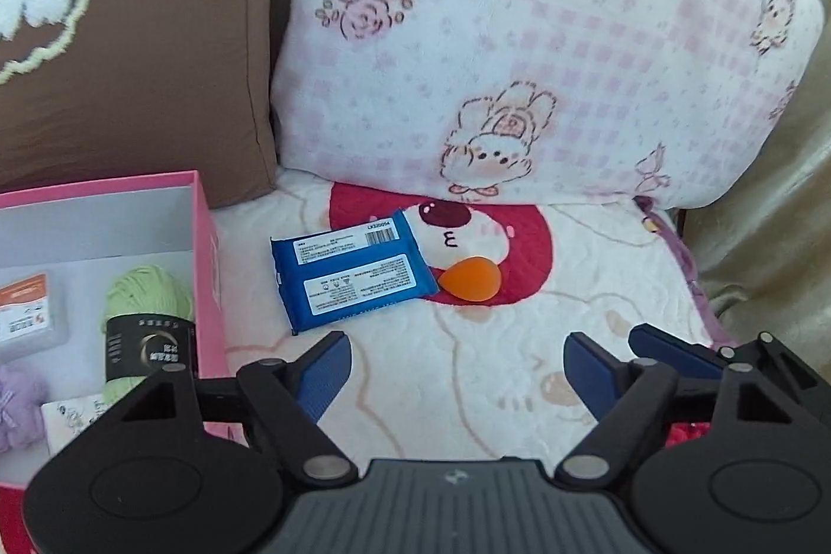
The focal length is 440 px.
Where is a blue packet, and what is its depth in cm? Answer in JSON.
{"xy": [355, 277], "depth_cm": 36.1}
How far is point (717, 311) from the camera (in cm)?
73.4
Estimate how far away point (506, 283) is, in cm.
41.9
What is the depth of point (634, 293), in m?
0.45
